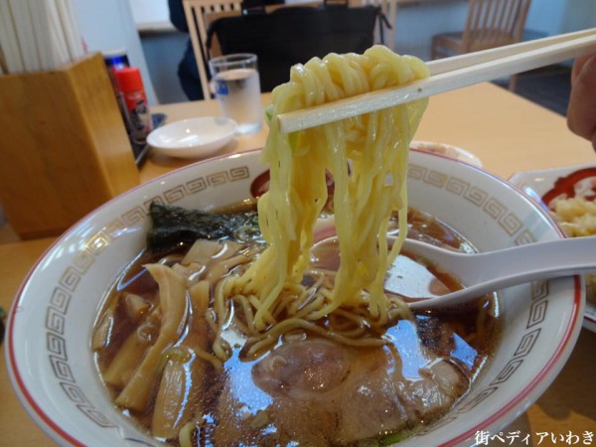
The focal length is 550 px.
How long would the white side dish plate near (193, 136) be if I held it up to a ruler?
9.5 centimetres
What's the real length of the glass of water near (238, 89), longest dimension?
9.2 centimetres
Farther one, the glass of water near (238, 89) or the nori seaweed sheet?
the glass of water
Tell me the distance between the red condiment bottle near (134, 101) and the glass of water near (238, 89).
11.4 centimetres
